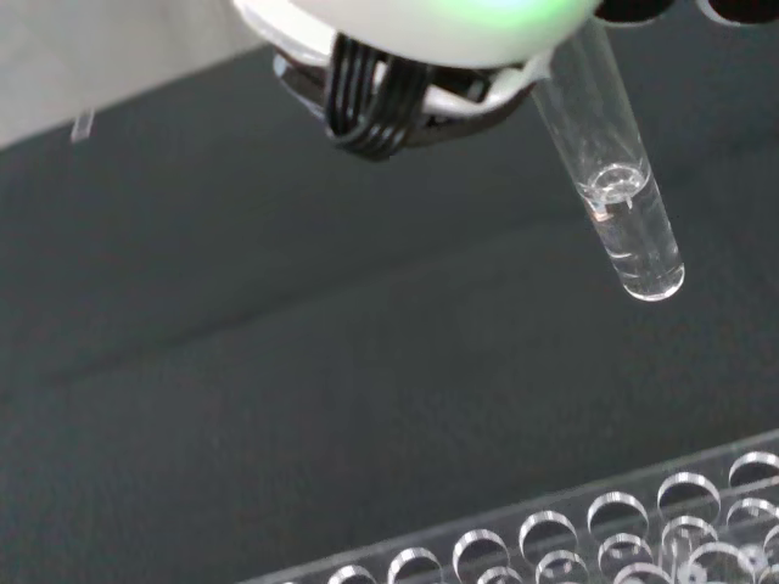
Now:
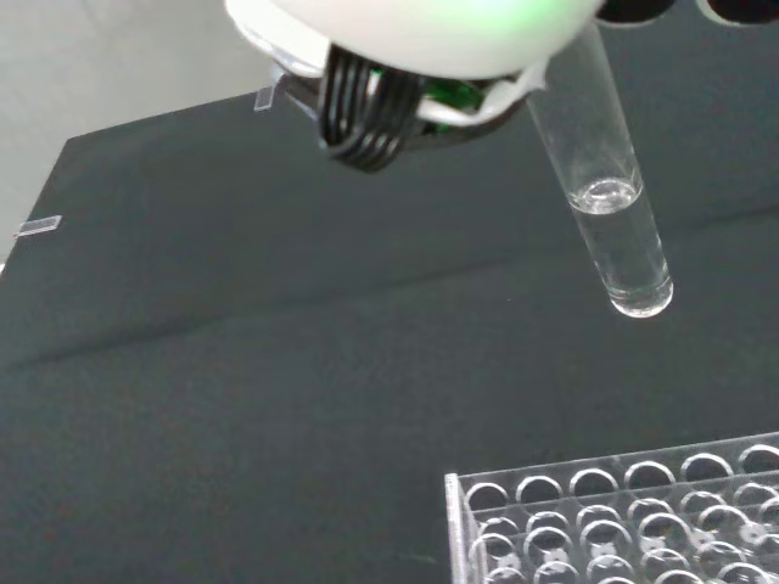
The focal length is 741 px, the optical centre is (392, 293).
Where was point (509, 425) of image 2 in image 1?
[315, 490]
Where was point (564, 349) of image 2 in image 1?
[379, 388]
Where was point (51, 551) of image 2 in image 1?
out of view
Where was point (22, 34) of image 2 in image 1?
out of view
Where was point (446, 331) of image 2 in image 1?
[253, 381]
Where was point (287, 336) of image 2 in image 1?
[80, 408]
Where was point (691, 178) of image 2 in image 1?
[518, 170]
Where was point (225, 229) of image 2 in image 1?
[25, 285]
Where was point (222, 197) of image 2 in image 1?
[24, 248]
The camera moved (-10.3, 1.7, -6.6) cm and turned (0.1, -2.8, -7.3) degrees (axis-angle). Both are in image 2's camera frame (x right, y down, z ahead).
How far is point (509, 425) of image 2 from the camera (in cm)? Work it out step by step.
Match in image 1: (315, 490)
Lens distortion: small
Corrected for the turn = (315, 490) rotated by (-0.1, 2.8, 7.3) degrees = (327, 481)
Shift in x = 327 - 509 = -182 px
Pixels from centre = 327 - 392 = -65 px
Depth = (focal length · move right - pixels from centre · move ahead) / shift = (741 · (-10.3) - (-65) · (-6.6)) / (-182) = (-7632.3 - 429) / (-182) = -8061.3 / (-182) = 44.3 cm
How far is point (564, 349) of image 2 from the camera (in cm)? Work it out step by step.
Match in image 1: (379, 388)
Lens distortion: small
Corrected for the turn = (379, 388) rotated by (-0.1, 2.8, 7.3) degrees = (403, 389)
Shift in x = 403 - 564 = -161 px
Pixels from centre = 403 - 392 = 11 px
Depth = (focal length · move right - pixels from centre · move ahead) / shift = (741 · (-10.3) - 11 · (-6.6)) / (-161) = (-7632.3 - (-72.6)) / (-161) = -7559.7 / (-161) = 47.0 cm
